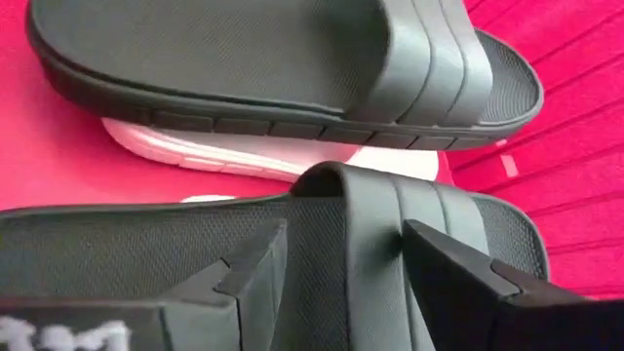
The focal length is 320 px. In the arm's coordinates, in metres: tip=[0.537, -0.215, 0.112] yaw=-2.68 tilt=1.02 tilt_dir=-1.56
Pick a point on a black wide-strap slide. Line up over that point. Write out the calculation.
Black wide-strap slide: pixel (369, 72)
Going straight down, the gripper lands at: (343, 231)
Gap right in the image ≈ 0.008 m
Gap up in the image ≈ 0.072 m
Image right, in the arm's axes = (cos(yaw), sin(yaw)) = (cos(-2.68), sin(-2.68)) = (-0.895, -0.445)
Image up, in the arm's axes = (-sin(yaw), cos(yaw)) = (0.445, -0.895)
Move = gap right × image right + gap up × image up = 0.008 × (-0.895, -0.445) + 0.072 × (0.445, -0.895) = (0.025, -0.068) m
Goal = tip + move = (0.537, -0.215) + (0.025, -0.068) = (0.562, -0.283) m
Distance to move = √(0.025² + (-0.068)²) = 0.072 m
Lined up to begin with (within 0.02 m)? 0.072 ≥ 0.02, so no
